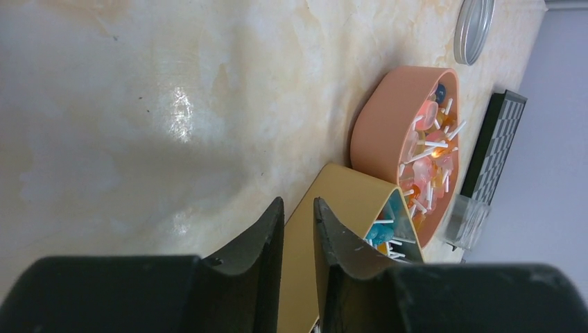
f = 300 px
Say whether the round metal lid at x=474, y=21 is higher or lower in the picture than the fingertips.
higher
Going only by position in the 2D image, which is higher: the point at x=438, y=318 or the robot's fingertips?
the robot's fingertips
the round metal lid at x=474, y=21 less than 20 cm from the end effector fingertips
no
